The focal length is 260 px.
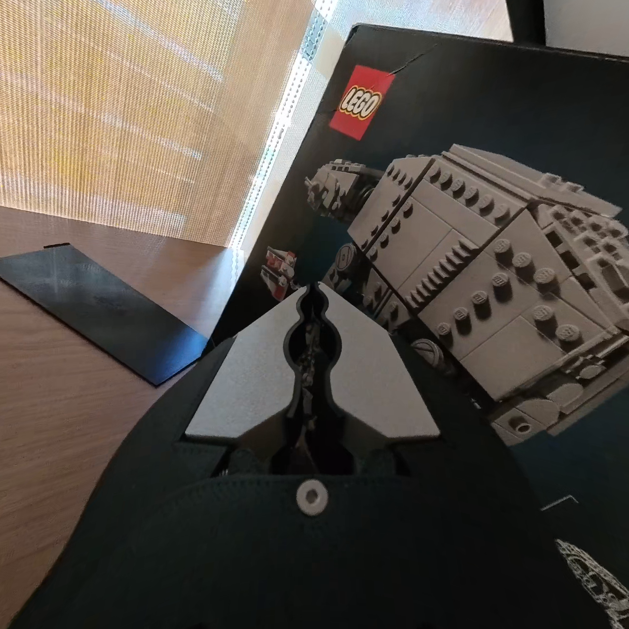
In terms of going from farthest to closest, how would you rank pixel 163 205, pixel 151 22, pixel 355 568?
pixel 163 205 > pixel 151 22 > pixel 355 568

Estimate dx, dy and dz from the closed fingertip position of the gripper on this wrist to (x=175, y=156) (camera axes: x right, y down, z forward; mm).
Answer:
(-188, -198, 205)

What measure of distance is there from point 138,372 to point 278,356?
186 mm

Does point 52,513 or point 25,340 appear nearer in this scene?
point 52,513

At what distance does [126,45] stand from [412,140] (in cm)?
34.8

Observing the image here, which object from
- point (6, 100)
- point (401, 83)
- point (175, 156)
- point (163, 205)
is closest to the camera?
point (401, 83)

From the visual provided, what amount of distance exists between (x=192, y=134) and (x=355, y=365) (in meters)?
0.411

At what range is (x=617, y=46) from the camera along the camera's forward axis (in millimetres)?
472

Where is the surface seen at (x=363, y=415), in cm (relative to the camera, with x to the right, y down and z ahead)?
(1.3, 2.6, 6.8)

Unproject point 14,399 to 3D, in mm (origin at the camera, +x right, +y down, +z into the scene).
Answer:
(-186, 53, 164)

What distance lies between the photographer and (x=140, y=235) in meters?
0.374

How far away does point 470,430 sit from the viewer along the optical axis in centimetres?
6.4

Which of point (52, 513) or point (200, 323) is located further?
point (200, 323)

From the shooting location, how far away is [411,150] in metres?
0.114

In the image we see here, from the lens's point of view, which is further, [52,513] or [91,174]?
[91,174]

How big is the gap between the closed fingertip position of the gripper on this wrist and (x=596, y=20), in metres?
0.749

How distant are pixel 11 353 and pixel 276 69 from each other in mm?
436

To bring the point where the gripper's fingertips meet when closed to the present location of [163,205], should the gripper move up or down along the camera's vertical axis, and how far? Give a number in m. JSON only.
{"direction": "up", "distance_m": 0.143}

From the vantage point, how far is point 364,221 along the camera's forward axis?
126 millimetres

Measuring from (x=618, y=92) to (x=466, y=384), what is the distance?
9.5 cm

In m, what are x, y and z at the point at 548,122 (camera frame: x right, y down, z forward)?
(0.075, -0.062, 0.085)

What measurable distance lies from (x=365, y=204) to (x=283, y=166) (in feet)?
1.303

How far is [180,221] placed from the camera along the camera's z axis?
0.407 meters

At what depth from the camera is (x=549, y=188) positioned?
8.0cm

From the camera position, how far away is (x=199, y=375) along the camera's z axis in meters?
0.080

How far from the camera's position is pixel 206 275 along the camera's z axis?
1.219 ft

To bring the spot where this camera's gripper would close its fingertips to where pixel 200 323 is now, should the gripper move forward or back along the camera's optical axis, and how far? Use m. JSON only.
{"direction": "forward", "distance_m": 0.140}
